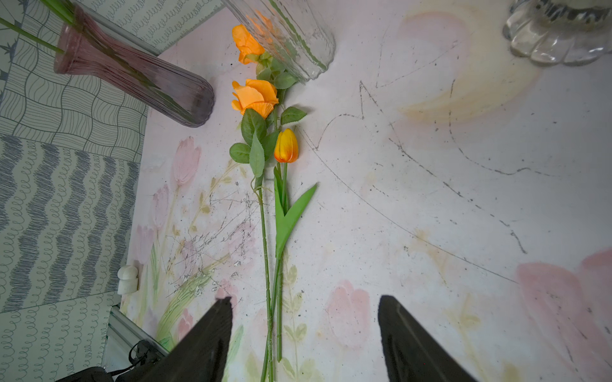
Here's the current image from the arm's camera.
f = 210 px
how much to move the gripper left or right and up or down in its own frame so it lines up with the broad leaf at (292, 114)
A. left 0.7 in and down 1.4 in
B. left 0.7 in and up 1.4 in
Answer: B
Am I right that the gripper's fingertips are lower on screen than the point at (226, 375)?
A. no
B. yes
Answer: A
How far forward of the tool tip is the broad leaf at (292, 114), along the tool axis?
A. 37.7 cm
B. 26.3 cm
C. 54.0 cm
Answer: B
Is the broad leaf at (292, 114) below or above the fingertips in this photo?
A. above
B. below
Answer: A
